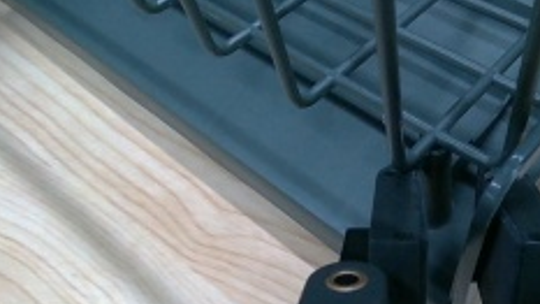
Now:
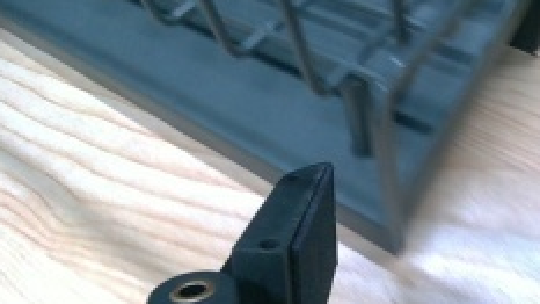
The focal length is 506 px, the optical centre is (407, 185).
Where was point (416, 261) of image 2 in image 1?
out of view
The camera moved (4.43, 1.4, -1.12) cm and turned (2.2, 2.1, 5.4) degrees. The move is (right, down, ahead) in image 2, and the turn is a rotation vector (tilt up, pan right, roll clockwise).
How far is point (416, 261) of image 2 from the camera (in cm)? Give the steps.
Same point in image 1: out of view, so can't triangulate
Estimated depth: about 13.9 cm
